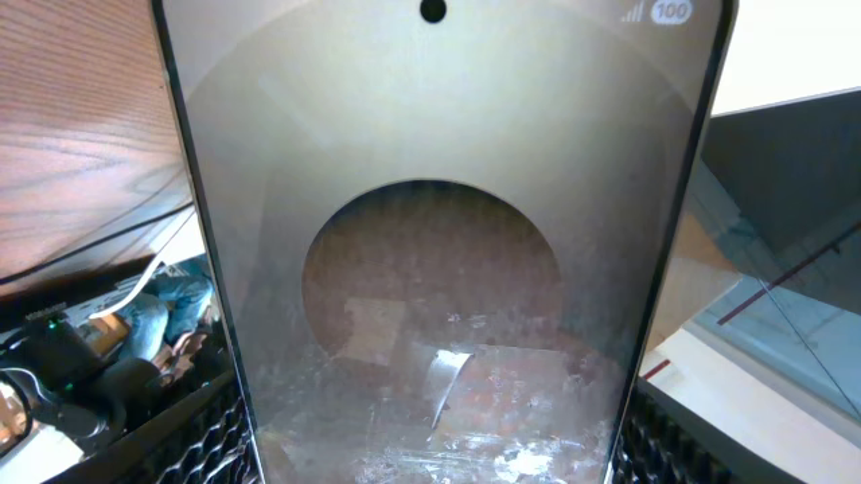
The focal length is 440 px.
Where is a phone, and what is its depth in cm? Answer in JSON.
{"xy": [440, 143], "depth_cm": 7.0}
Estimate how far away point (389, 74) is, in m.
0.066
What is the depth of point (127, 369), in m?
0.450
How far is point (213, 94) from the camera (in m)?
0.068
